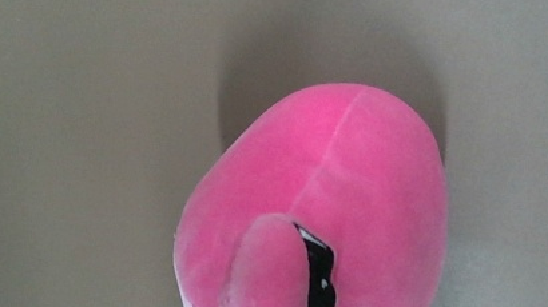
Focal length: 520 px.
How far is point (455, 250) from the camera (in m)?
0.354
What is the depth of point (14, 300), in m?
0.477
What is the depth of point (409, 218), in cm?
25.0
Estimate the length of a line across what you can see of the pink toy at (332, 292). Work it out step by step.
Physical span ≈ 13.1 cm
Opposite edges: (181, 292), (435, 292)
Apparent span = 435 − 181 = 254 px
